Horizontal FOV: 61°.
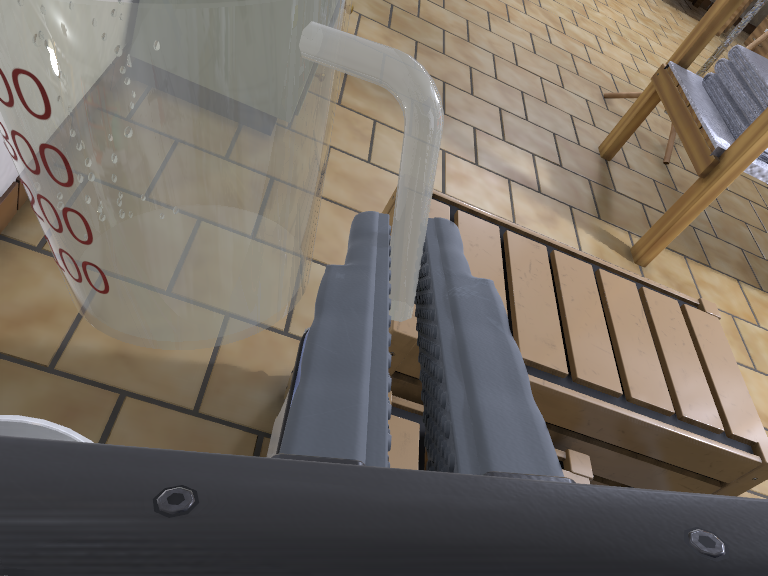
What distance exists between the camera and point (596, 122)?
2502mm

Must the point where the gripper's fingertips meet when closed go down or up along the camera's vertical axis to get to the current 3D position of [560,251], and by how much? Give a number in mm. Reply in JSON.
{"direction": "up", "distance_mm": 37}

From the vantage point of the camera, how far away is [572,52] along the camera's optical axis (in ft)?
9.65

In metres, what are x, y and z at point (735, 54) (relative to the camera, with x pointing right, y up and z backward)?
(1.037, 0.689, -1.928)

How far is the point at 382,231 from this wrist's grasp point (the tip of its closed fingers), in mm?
22

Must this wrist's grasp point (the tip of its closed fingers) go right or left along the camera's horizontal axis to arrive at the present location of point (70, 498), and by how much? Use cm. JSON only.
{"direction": "left", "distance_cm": 3.9}

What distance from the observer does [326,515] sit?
0.233ft

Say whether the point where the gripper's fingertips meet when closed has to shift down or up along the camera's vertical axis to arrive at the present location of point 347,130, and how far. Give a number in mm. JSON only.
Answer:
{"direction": "up", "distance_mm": 401}

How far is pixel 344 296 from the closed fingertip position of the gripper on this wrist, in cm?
6.7

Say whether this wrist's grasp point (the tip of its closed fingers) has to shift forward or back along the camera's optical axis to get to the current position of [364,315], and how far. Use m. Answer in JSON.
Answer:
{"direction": "back", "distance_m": 0.071}

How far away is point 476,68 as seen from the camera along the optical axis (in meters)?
2.35

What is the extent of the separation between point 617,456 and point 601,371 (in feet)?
0.36

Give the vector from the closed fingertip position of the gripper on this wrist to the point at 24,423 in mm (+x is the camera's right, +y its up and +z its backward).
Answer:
(-329, -134, -379)

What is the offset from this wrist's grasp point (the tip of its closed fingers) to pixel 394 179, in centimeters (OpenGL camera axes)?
(2.1, 26.3, -144.7)

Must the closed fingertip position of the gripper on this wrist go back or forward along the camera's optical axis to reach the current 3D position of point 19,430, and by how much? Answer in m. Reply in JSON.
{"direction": "forward", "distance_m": 0.385}

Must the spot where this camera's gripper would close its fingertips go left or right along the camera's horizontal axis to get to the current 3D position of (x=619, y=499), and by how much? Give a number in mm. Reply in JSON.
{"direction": "right", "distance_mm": 22}

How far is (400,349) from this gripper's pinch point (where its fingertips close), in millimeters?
447

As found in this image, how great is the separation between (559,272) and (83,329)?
0.72 meters

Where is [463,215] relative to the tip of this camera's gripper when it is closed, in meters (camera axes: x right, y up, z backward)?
(0.094, 0.079, -0.612)

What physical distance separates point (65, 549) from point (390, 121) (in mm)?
1843
